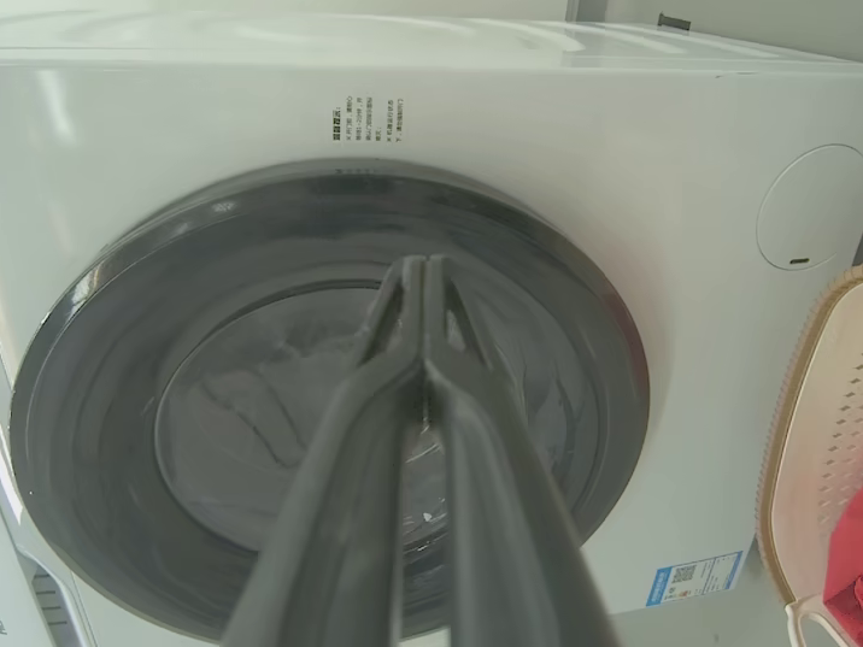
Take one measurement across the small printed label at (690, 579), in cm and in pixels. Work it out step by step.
True span ≈ 10.4 cm
Edge pixels: (651, 588), (737, 569)
Span in pixels = √((737 - 651)² + (588 - 569)²) = 88 px
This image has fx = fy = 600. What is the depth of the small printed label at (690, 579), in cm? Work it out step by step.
Depth = focal length · true span / span in pixels = 600 · 10.4 / 88 = 70.9 cm
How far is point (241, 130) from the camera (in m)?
0.388
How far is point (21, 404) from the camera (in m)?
0.417
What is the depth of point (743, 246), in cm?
48.8
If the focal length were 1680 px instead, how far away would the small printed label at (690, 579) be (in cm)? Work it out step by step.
Depth = focal length · true span / span in pixels = 1680 · 10.4 / 88 = 198.5 cm
